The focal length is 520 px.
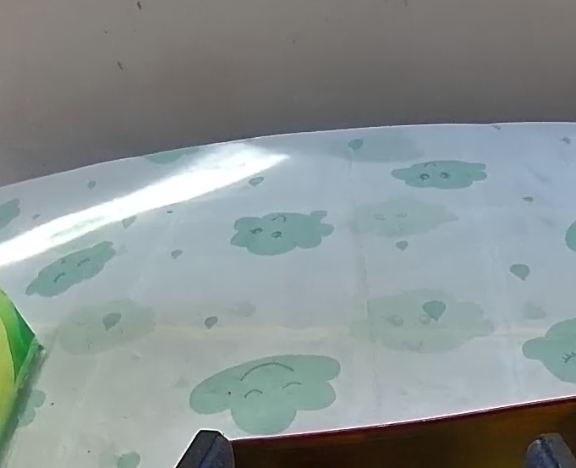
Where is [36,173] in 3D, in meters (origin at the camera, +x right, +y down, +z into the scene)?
(-0.341, -0.088, 0.644)

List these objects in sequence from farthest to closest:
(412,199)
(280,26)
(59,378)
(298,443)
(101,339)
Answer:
1. (280,26)
2. (412,199)
3. (101,339)
4. (59,378)
5. (298,443)

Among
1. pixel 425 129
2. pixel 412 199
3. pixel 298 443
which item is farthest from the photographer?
pixel 425 129

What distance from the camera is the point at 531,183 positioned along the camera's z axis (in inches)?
13.26

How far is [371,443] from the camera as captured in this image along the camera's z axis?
148 mm

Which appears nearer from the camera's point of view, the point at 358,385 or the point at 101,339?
the point at 358,385

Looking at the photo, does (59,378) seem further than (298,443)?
Yes

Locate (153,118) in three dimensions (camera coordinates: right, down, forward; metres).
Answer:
(-0.159, -0.136, 0.585)

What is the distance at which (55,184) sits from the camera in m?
0.457

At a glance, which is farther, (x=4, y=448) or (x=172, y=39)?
(x=172, y=39)

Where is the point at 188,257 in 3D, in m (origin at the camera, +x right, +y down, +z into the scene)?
(-0.064, 0.014, 0.327)

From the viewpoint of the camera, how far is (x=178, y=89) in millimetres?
563

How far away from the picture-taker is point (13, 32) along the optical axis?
0.539m

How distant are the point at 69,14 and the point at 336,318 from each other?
48.5 centimetres

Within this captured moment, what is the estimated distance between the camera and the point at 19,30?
53.8 cm

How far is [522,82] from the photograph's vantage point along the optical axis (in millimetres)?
500

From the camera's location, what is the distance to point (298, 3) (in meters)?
0.496

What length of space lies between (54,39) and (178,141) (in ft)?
0.663

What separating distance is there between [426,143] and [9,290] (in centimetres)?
33.5

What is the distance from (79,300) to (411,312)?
0.203 m

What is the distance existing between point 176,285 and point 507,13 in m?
0.412

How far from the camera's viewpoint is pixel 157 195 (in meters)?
0.400
